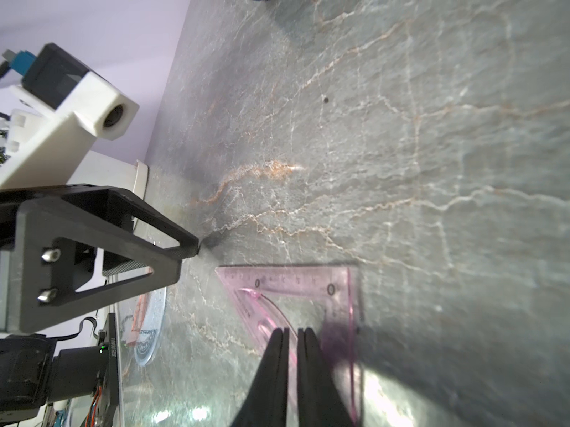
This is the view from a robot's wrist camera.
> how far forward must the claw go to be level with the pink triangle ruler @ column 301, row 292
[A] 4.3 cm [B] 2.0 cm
B
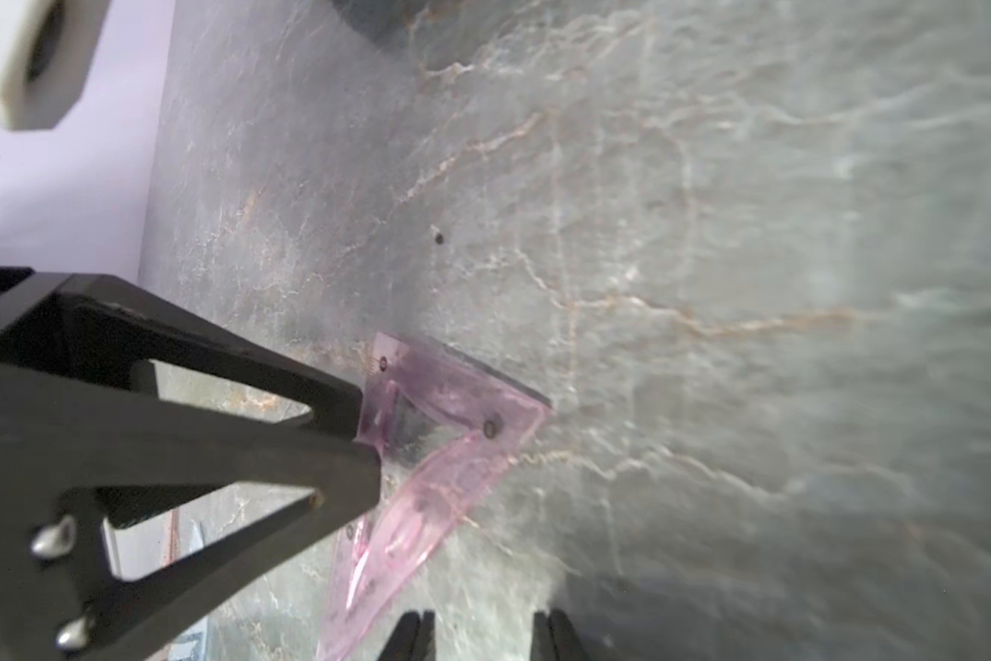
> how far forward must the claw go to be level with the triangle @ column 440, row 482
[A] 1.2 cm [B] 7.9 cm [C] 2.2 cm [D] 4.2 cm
D
